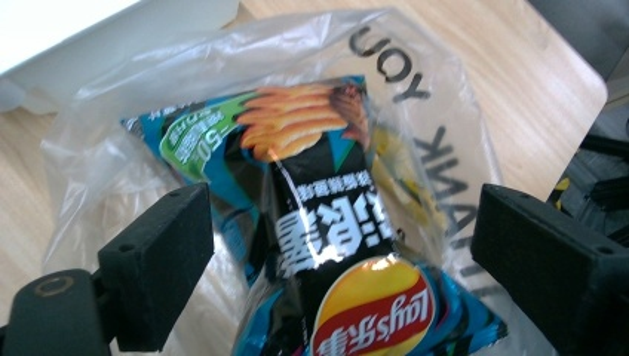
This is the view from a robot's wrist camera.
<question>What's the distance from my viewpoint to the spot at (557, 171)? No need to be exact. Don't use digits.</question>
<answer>Thirty-two centimetres</answer>
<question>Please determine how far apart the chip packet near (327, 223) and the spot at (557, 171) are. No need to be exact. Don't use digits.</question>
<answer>Thirty centimetres</answer>
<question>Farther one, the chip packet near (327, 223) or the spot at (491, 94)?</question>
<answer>The spot at (491, 94)</answer>
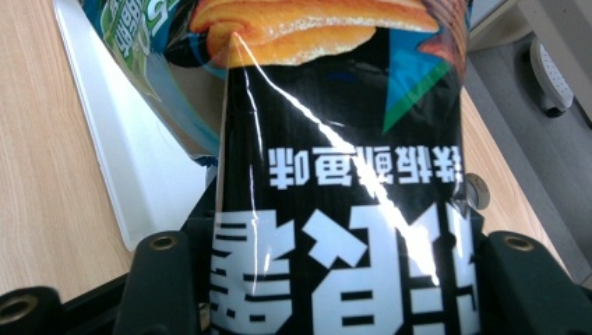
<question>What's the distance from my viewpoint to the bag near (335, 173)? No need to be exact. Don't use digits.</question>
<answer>Six centimetres</answer>
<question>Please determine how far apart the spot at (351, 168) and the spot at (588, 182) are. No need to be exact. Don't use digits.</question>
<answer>Two hundred five centimetres</answer>
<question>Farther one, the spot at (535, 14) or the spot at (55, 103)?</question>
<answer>The spot at (535, 14)</answer>
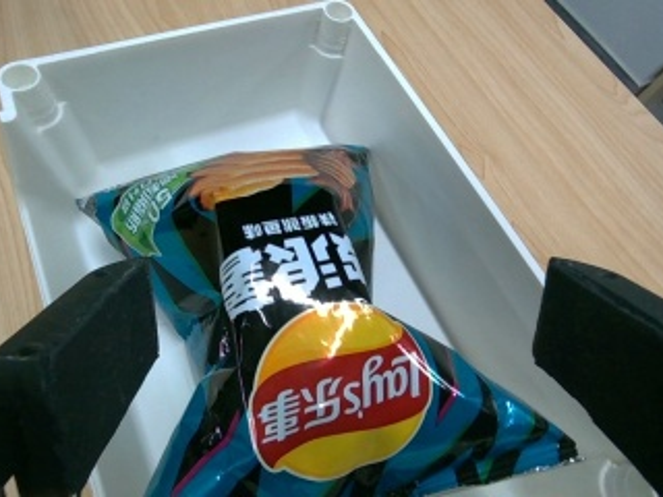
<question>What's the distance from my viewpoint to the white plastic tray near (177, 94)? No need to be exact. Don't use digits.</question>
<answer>Twenty-six centimetres</answer>
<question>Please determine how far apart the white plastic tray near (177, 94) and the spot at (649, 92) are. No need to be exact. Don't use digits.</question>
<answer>One hundred forty-one centimetres</answer>
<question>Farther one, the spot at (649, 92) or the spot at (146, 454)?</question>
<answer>The spot at (649, 92)</answer>
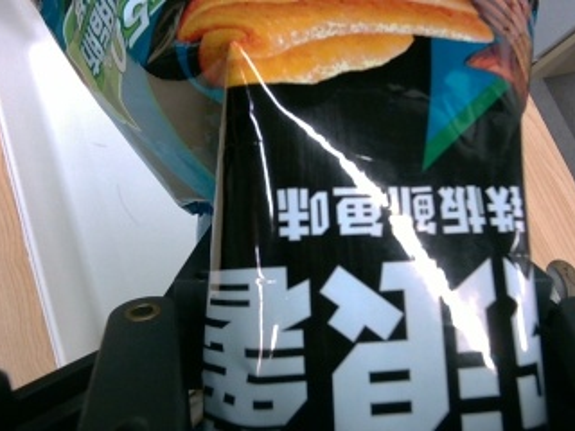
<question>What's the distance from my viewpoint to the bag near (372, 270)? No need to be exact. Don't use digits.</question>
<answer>Six centimetres</answer>
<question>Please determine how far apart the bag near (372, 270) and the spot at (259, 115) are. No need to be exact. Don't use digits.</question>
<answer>Three centimetres</answer>
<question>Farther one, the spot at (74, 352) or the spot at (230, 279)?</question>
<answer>The spot at (74, 352)</answer>
